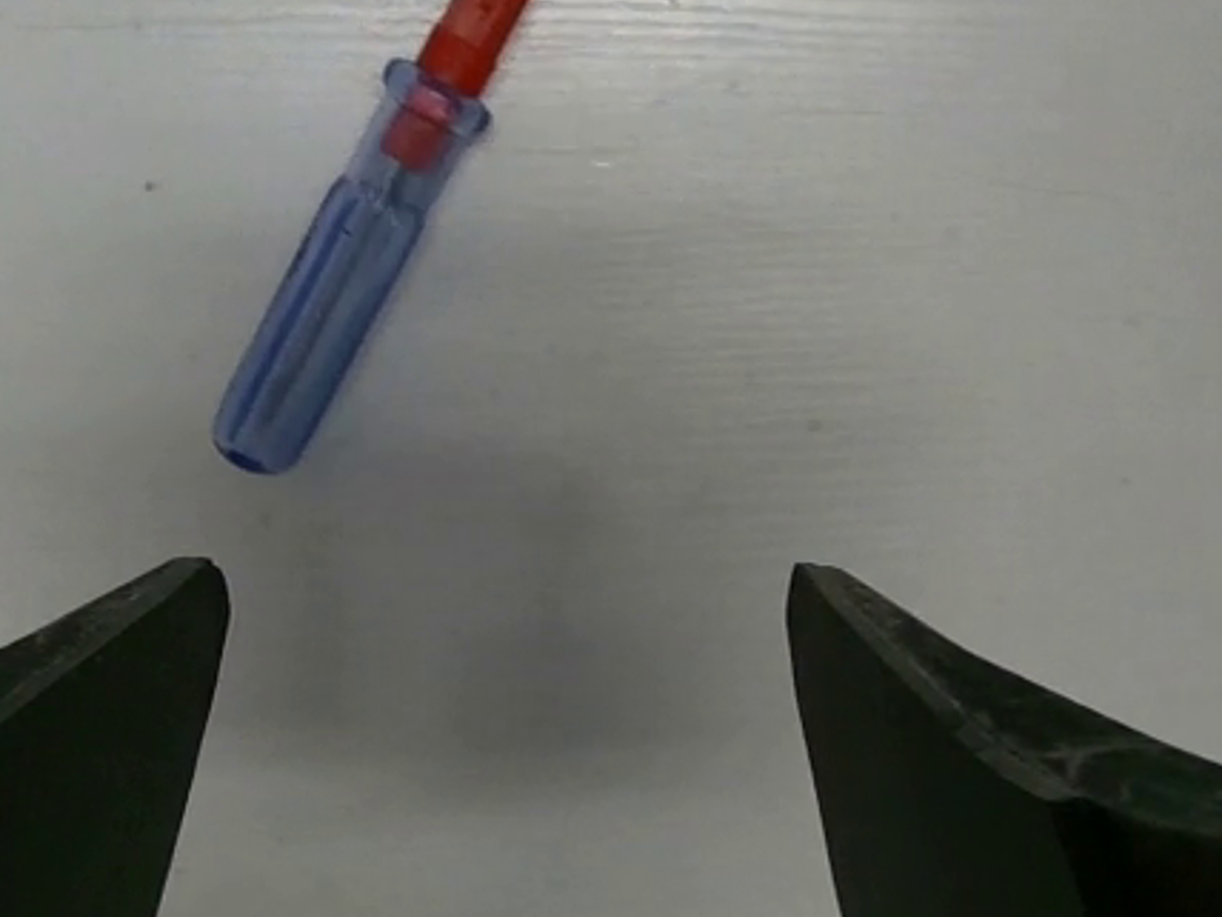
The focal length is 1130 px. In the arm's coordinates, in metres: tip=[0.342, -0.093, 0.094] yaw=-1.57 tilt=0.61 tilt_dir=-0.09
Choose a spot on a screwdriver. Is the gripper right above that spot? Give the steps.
Screwdriver: at (364, 238)
Where the gripper would land: (495, 435)
Error right in the image ≈ -0.023 m
Error up in the image ≈ 0.041 m
Image right, in the arm's axes = (cos(yaw), sin(yaw)) = (cos(-1.57), sin(-1.57)) = (0.001, -1.000)
Image up, in the arm's axes = (-sin(yaw), cos(yaw)) = (1.000, 0.001)
Move = error right × image right + error up × image up = -0.023 × (0.001, -1.000) + 0.041 × (1.000, 0.001) = (0.041, 0.023) m
Goal = tip + move = (0.342, -0.093) + (0.041, 0.023) = (0.383, -0.070) m
Distance to move = √(0.041² + 0.023²) = 0.047 m
Lined up (within 0.02 m)? 0.047 ≥ 0.02, so no
